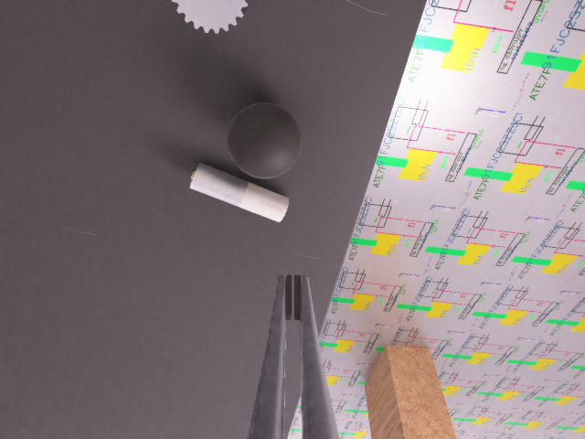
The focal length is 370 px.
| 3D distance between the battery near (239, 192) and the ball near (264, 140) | 59 mm |
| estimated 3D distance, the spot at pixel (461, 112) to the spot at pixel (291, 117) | 807 mm |
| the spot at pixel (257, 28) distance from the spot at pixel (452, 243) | 1093 mm |
